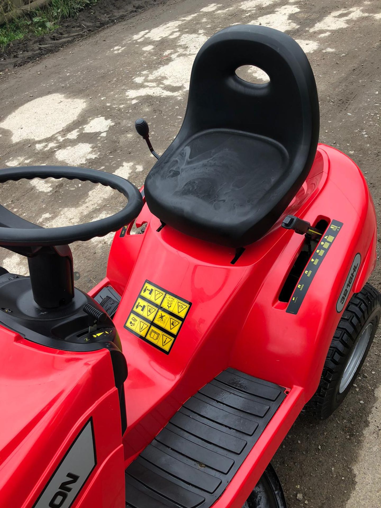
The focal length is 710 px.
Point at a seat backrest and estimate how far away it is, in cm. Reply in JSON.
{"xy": [251, 99], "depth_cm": 205.4}
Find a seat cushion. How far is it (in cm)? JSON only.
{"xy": [219, 186], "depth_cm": 202.4}
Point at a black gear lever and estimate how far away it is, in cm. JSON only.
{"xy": [145, 134], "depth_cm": 223.5}
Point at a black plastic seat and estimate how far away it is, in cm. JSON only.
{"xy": [239, 139], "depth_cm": 211.7}
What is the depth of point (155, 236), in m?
2.140
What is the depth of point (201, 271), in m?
2.002
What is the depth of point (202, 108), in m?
2.156
